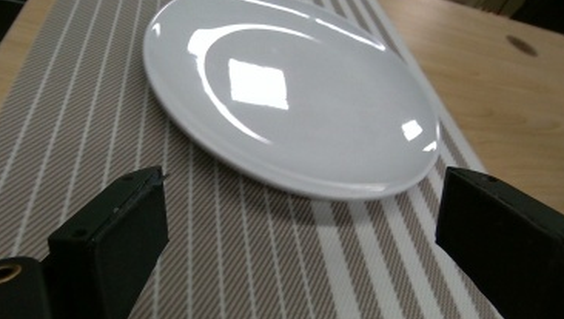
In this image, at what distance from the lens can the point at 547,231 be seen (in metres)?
0.063

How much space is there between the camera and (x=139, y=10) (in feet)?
0.777

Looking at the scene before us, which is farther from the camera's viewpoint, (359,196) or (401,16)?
(401,16)

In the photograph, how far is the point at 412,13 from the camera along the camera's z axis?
0.413 m

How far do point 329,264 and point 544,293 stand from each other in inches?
4.06

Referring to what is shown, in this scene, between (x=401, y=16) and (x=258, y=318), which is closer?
(x=258, y=318)

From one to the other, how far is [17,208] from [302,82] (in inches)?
7.24

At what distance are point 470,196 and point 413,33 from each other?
13.57 inches

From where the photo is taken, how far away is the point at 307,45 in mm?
279

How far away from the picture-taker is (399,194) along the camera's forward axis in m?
0.206

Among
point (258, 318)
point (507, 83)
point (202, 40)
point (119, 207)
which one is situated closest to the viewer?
point (119, 207)

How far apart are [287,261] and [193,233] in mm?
45

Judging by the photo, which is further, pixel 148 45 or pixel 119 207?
pixel 148 45

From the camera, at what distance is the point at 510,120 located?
31.8 centimetres

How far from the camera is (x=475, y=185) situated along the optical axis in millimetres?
79

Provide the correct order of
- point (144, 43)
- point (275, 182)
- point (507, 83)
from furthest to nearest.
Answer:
point (507, 83)
point (144, 43)
point (275, 182)

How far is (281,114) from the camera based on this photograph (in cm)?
21.5

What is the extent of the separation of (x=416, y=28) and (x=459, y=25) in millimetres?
99

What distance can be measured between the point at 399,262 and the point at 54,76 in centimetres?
20.8

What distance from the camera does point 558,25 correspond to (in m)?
1.342

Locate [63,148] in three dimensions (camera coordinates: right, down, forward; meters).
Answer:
(-0.101, -0.005, 0.152)

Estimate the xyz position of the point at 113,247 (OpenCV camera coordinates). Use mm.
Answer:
(-33, 17, 63)

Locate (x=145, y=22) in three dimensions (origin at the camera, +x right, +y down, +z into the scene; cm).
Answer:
(-9.5, -9.5, 23.0)
